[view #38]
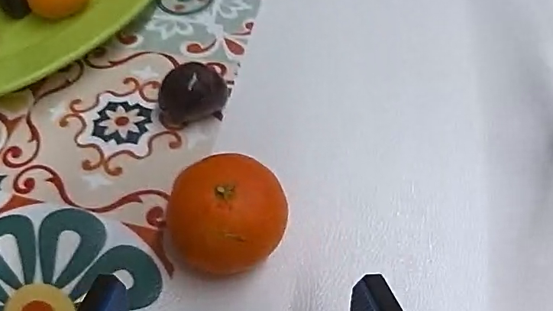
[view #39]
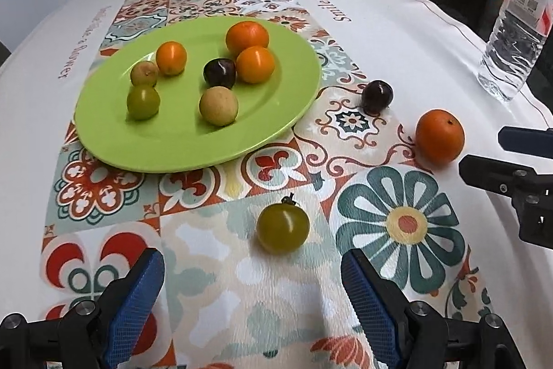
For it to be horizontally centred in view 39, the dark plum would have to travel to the left.
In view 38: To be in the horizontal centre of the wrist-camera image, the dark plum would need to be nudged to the right.
